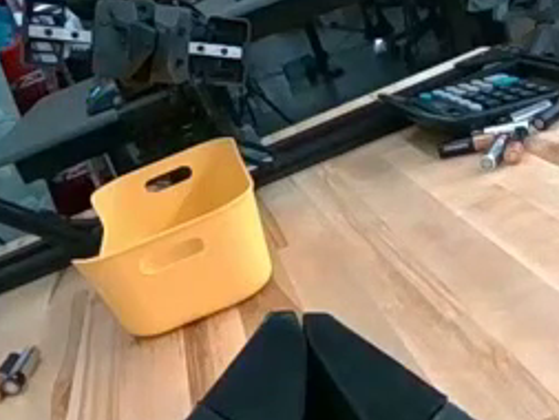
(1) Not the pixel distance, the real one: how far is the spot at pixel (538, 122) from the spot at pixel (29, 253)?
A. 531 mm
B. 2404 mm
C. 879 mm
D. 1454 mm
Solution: A. 531 mm
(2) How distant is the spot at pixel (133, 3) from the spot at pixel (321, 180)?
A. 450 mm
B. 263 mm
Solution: B. 263 mm
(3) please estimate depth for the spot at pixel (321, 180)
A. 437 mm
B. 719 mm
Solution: B. 719 mm
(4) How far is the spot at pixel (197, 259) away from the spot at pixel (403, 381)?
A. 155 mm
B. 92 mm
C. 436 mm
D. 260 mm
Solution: C. 436 mm
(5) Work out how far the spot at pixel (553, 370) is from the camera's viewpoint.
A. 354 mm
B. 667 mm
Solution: A. 354 mm
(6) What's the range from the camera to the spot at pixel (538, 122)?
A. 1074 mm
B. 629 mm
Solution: B. 629 mm
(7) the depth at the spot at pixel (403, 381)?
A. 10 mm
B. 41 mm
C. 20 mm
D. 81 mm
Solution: D. 81 mm
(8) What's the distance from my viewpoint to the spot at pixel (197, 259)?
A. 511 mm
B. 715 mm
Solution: A. 511 mm
